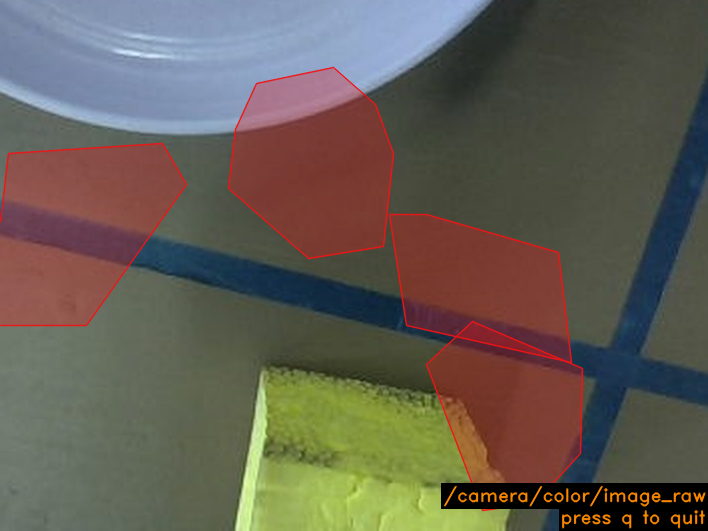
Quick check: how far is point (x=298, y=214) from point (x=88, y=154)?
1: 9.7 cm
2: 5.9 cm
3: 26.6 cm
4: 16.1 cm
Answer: 2
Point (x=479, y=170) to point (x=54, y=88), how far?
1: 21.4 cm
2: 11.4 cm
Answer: 2
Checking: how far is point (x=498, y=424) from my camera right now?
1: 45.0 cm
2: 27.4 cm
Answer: 2
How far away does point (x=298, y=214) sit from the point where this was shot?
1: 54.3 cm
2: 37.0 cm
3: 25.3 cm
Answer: 3
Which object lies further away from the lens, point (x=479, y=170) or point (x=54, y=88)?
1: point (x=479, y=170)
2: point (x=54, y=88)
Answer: 1
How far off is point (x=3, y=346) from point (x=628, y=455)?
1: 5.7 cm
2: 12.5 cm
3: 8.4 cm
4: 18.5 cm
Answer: 4
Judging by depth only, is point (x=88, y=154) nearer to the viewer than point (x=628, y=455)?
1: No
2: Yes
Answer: 2
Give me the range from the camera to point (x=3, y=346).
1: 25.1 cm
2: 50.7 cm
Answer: 1
